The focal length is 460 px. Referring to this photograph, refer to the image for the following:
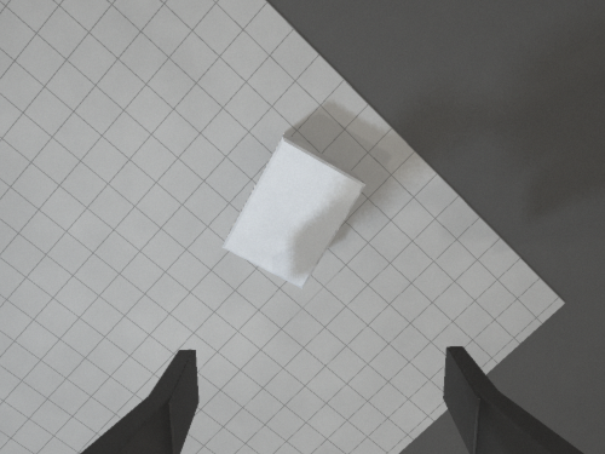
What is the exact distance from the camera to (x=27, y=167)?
0.828 feet

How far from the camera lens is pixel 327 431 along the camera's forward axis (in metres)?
0.301

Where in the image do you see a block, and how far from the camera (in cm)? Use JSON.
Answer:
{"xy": [293, 211], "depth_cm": 22.1}

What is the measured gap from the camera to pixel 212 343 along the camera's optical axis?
11.13 inches

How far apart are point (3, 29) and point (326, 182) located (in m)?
0.184

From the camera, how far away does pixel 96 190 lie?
0.257 meters

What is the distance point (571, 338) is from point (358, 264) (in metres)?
0.148

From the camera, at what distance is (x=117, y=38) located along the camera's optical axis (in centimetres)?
23.6

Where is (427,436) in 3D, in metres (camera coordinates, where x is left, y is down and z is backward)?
(-0.083, 0.138, -0.306)

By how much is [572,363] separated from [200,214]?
0.254m

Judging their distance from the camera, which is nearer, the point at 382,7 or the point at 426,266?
the point at 382,7

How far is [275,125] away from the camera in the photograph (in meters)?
0.250

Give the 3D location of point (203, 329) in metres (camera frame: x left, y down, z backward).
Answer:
(0.060, 0.062, -0.280)

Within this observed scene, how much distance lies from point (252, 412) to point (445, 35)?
0.252 m

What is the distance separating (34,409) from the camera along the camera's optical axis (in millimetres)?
291

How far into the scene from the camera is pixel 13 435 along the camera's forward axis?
0.970ft
